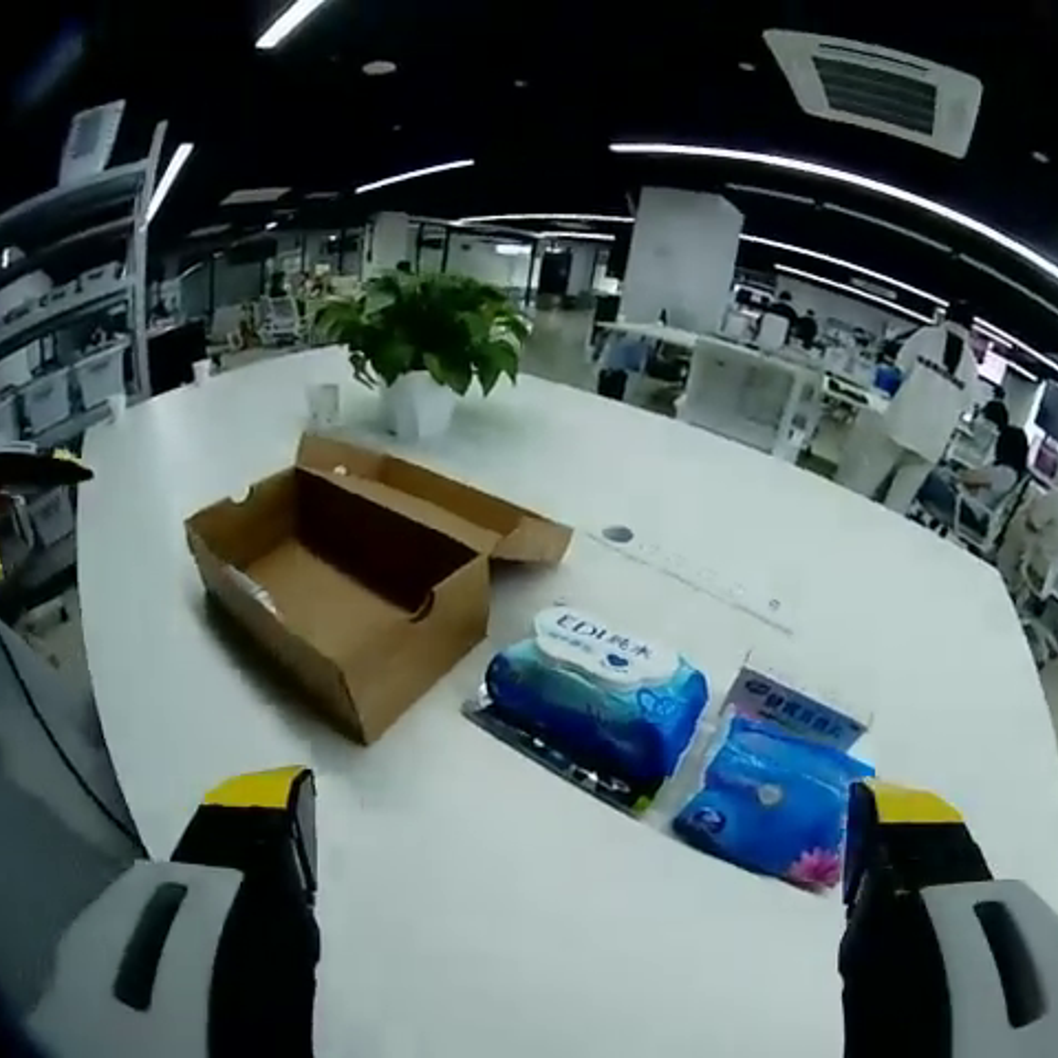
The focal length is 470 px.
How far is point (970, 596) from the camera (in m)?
0.614
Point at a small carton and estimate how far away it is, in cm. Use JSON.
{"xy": [761, 693], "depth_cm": 33.4}
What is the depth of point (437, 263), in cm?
512.4
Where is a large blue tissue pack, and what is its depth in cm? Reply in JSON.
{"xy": [605, 693], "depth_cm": 29.4}
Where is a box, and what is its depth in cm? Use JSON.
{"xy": [353, 556], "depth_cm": 44.8}
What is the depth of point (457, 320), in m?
0.652
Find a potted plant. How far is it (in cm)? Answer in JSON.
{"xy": [422, 336], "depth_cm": 63.9}
